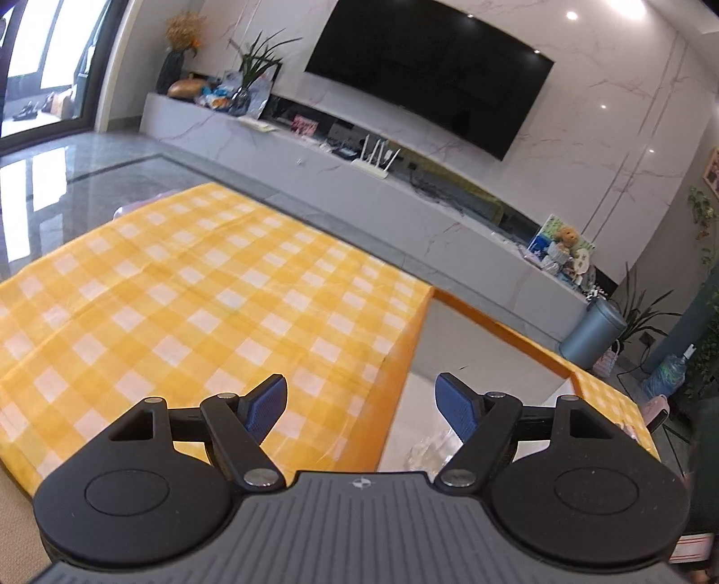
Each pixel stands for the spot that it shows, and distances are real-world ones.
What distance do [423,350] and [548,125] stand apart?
5.672ft

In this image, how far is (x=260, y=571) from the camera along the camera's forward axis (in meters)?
0.037

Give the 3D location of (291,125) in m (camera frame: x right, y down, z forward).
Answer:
(-0.403, -1.018, 1.752)

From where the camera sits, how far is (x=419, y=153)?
5.552 feet

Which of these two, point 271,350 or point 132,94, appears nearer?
point 271,350

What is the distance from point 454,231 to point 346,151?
709 millimetres

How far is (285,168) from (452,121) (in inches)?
35.31

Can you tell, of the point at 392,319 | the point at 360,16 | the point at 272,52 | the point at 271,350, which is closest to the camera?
the point at 271,350

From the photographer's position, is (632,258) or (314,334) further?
(632,258)

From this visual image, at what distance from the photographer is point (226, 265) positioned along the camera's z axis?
406 mm

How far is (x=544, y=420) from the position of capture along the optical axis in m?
0.086

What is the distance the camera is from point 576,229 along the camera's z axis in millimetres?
1655

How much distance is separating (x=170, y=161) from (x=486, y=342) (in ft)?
6.136

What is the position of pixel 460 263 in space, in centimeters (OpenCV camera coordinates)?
(51.5, -19.1, 168.4)

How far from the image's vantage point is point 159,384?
0.241 meters

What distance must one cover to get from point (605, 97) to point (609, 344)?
4.562 ft

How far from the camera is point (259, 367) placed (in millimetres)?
306

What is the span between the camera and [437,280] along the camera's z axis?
164.8 centimetres

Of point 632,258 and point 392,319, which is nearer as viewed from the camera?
point 392,319

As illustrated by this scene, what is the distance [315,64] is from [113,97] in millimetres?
1359

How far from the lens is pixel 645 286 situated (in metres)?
1.660

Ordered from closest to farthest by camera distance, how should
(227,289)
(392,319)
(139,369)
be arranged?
1. (139,369)
2. (227,289)
3. (392,319)

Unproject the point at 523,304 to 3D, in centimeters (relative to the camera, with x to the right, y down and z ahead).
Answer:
(89.1, 2.6, 169.8)
